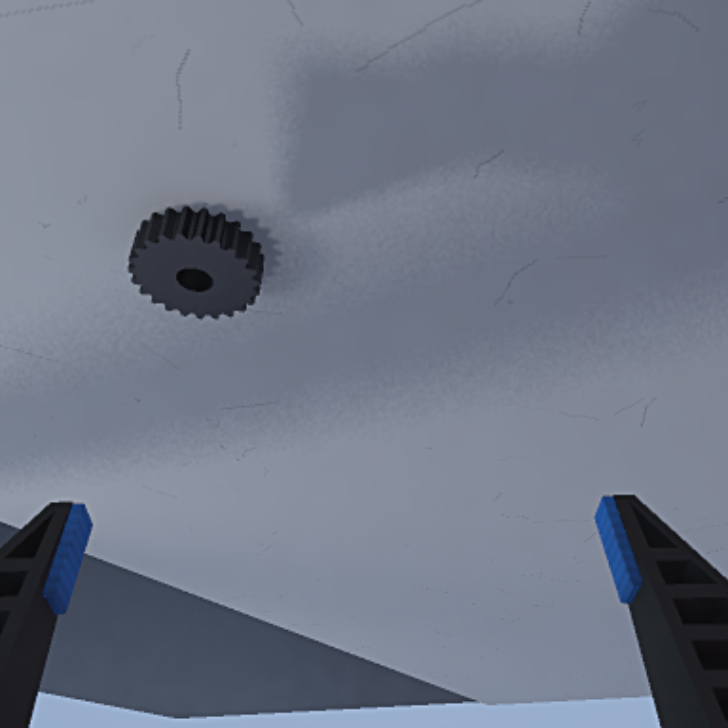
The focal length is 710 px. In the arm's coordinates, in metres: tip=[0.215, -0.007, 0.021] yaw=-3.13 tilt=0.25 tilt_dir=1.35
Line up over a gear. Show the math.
Gear: pixel (200, 249)
Spot straight below the gripper: (362, 241)
Offset right in the image ≈ -0.035 m
Offset up in the image ≈ 0.005 m
Image right, in the arm's axes = (cos(yaw), sin(yaw)) = (cos(-3.13), sin(-3.13)) = (-1.000, -0.012)
Image up, in the arm's axes = (-sin(yaw), cos(yaw)) = (0.012, -1.000)
Move = offset right × image right + offset up × image up = -0.035 × (-1.000, -0.012) + 0.005 × (0.012, -1.000) = (0.035, -0.005) m
Target = tip + move = (0.215, -0.007) + (0.035, -0.005) = (0.250, -0.012) m
Distance to move = √(0.035² + (-0.005)²) = 0.035 m
Lined up to begin with (within 0.02 m)? 0.035 ≥ 0.02, so no
